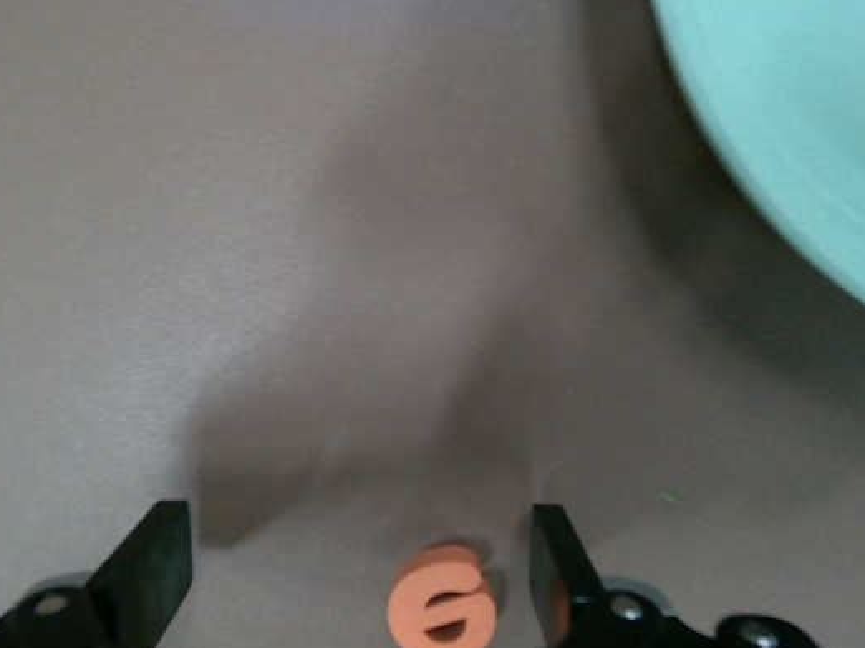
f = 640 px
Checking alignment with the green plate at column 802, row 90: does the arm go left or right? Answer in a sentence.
Horizontally, the green plate at column 802, row 90 is offset from the gripper to the right.

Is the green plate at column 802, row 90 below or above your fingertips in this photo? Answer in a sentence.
In the photo, the green plate at column 802, row 90 is above the fingertips.

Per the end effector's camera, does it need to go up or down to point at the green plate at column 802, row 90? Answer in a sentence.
As shown by the wrist cam, the gripper reaches the green plate at column 802, row 90 in aim by moving up.

